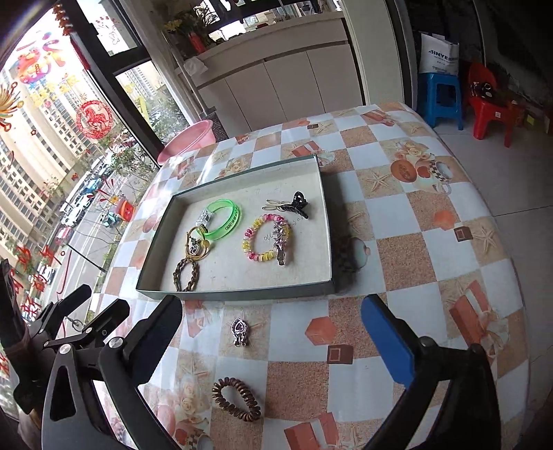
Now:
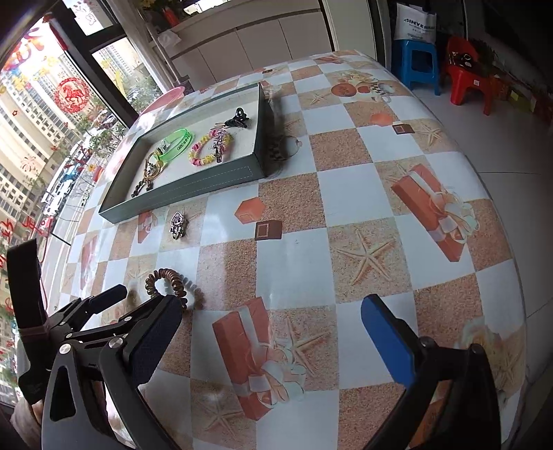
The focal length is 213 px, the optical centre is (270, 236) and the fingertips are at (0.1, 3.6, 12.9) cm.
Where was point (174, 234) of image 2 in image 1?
[236, 342]
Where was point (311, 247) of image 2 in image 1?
[379, 373]
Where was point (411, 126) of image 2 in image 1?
[470, 229]
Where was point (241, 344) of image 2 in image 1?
[310, 445]
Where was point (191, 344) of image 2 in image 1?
[262, 443]
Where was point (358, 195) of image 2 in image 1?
[422, 320]
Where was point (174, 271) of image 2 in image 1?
[241, 382]
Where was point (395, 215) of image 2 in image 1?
[449, 339]
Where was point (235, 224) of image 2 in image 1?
[306, 344]
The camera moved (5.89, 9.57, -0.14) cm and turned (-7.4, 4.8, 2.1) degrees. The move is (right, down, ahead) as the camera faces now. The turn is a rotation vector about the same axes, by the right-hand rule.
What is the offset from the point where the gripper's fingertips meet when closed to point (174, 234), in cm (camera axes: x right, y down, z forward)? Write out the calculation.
Match in image 1: (236, 342)
Lens distortion: too large to triangulate
Estimated depth ≈ 22.8 cm
Right of the camera ≈ -11.1 cm
Down from the camera ≈ -0.2 cm
From the fingertips = (right, down, depth) - fingertips = (-11.1, -0.2, 22.8) - (0.1, 3.6, 12.9) = (-11.2, -3.8, 9.9) cm
Between the fingers? no
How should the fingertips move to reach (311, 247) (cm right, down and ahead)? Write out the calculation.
Match in image 1: (379, 373)
Lens distortion: too large to triangulate
Estimated depth ≈ 17.7 cm
Right of the camera = (x - centre x) * depth / focal length = (311 - 270) * 17.7 / 213 = 3.4 cm
Down from the camera = (y - centre y) * depth / focal length = (247 - 236) * 17.7 / 213 = 0.9 cm
From the fingertips = (right, down, depth) - fingertips = (3.4, 0.9, 17.7) - (0.1, 3.6, 12.9) = (3.3, -2.7, 4.8) cm
Between the fingers? no
